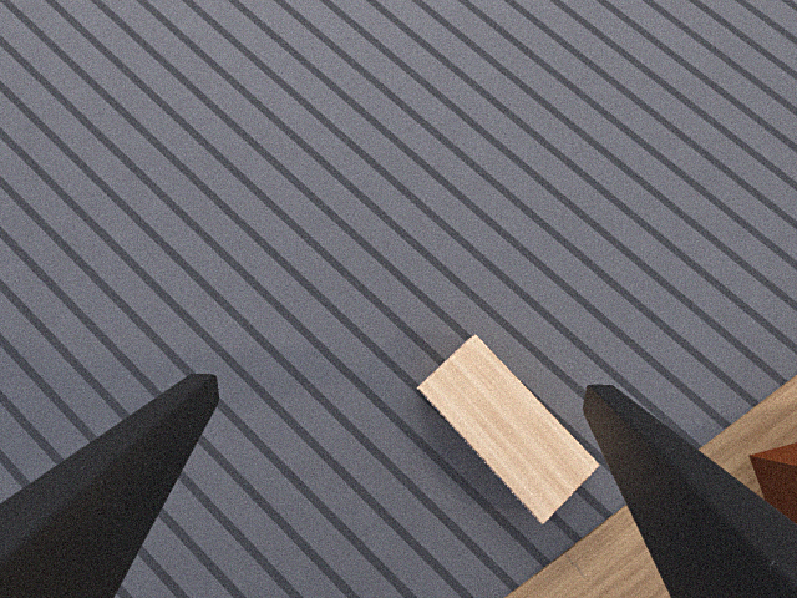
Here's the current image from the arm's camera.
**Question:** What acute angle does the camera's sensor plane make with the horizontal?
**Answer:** Approximately 10°.

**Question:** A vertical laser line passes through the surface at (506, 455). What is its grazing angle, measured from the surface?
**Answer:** Approximately 90°.

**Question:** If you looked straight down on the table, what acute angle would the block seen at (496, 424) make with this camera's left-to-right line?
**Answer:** Approximately 47°.

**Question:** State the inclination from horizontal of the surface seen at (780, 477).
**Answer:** Approximately 90°.

